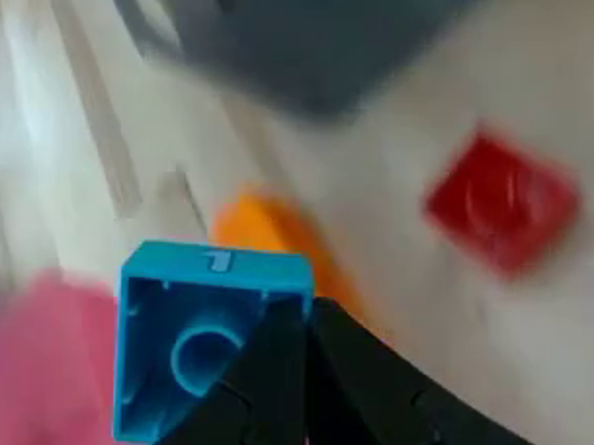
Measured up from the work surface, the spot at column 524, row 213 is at 1.9 centimeters.
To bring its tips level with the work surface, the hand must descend 10.0 centimeters.
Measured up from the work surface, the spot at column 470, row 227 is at 2.0 centimeters.
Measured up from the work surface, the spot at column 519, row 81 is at 0.0 centimeters.
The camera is 19.4 centimeters above the work surface.
